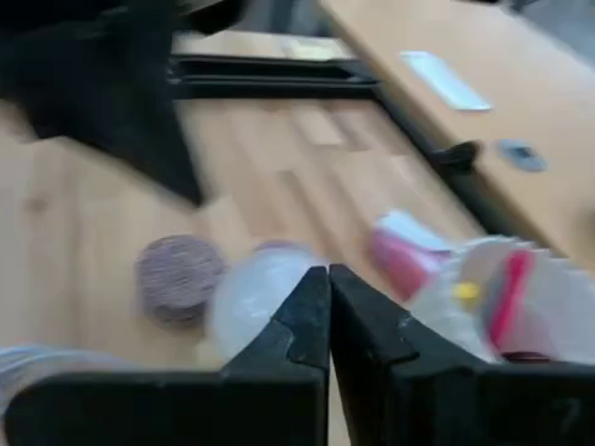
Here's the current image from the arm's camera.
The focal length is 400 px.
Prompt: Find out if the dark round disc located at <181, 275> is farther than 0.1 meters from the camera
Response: Yes

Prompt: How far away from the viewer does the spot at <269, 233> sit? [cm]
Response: 36.4 centimeters

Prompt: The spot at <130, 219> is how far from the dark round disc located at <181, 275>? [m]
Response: 0.098 meters

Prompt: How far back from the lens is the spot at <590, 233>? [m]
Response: 0.505 meters

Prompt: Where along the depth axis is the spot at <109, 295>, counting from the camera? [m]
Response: 0.284 meters

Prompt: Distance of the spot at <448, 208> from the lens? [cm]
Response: 46.2 centimeters

